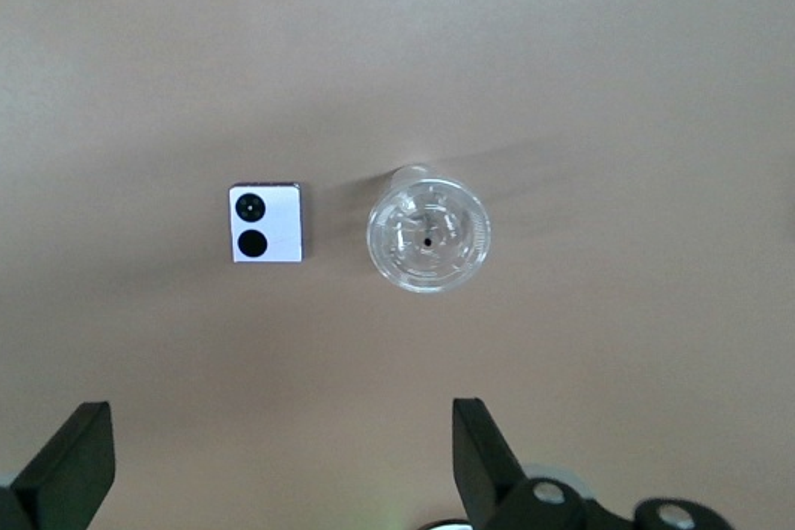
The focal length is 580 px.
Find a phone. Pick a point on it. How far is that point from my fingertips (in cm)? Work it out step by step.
Where the fingertips would meet: pixel (283, 409), depth ≈ 16.4 cm
Phone: pixel (263, 208), depth ≈ 61.0 cm
Forward = object depth - fingertip depth = 61.0 - 16.4 = 44.6 cm
Right of the fingertips ≈ -5.0 cm
Down from the fingertips ≈ -5.0 cm
Distance = √(forward² + right² + down²) = √(44.6² + (-5.0)² + (-5.0)²) = 45.2 cm
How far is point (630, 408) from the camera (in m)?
0.650
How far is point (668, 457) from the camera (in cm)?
66.2
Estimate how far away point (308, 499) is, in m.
0.716
